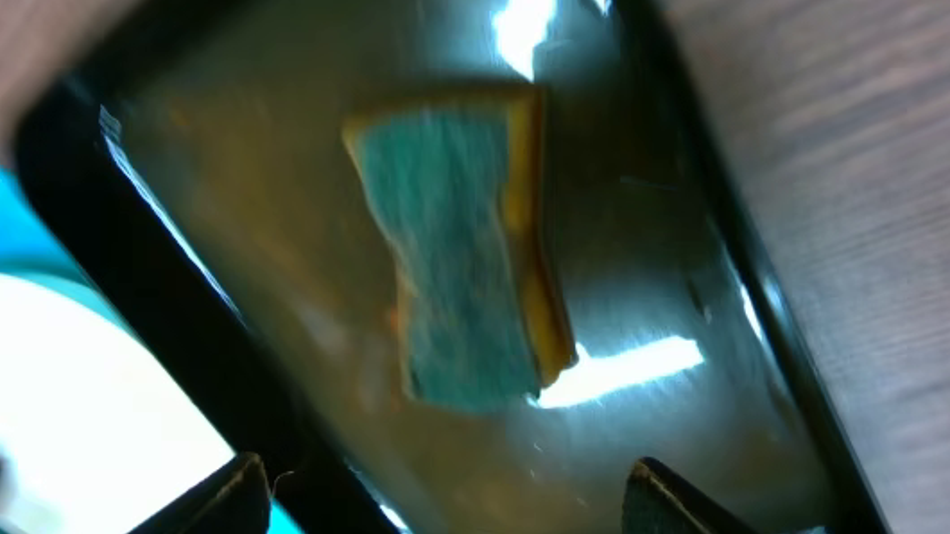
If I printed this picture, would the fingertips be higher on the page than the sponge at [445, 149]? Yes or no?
No.

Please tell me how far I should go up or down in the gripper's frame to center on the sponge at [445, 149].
1.5 in up.

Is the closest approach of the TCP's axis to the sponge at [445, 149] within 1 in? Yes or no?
No.

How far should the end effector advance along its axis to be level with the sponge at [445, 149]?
Roughly 3.0 in.

